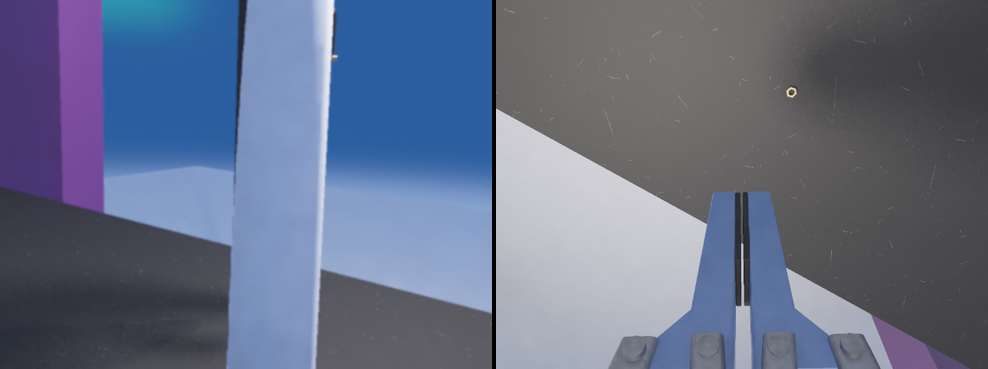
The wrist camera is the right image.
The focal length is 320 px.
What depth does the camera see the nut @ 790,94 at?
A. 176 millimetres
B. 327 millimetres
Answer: B.
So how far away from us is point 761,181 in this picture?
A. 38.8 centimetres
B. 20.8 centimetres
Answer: A.
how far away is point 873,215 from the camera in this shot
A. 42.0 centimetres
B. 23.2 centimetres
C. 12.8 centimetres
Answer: A.
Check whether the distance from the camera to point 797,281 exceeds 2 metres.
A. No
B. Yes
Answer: A.
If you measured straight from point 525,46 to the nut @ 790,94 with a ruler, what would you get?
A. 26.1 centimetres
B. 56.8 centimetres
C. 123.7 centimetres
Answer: A.
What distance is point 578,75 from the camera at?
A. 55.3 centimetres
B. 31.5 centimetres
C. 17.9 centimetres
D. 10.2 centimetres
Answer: B.
